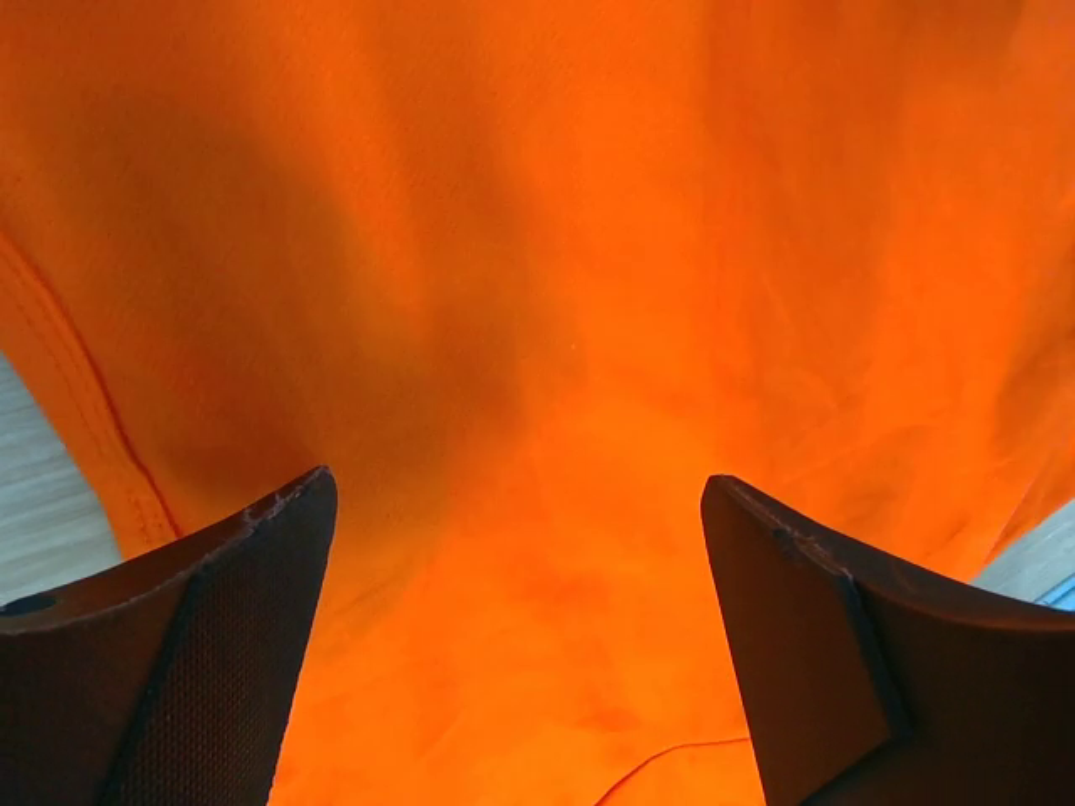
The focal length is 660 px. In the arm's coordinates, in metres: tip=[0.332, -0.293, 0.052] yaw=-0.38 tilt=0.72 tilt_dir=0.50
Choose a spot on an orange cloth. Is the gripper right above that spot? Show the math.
Orange cloth: at (528, 264)
Spot straight below the gripper: (465, 438)
Gap right in the picture ≈ 0.019 m
Gap up in the picture ≈ 0.044 m
Picture right, in the arm's axes = (cos(yaw), sin(yaw)) = (cos(-0.38), sin(-0.38)) = (0.929, -0.371)
Picture up, in the arm's axes = (-sin(yaw), cos(yaw)) = (0.371, 0.929)
Move = gap right × picture right + gap up × picture up = 0.019 × (0.929, -0.371) + 0.044 × (0.371, 0.929) = (0.034, 0.034) m
Target = tip + move = (0.332, -0.293) + (0.034, 0.034) = (0.366, -0.259) m
Distance to move = √(0.034² + 0.034²) = 0.048 m
Lined up (within 0.02 m)? 0.048 ≥ 0.02, so no
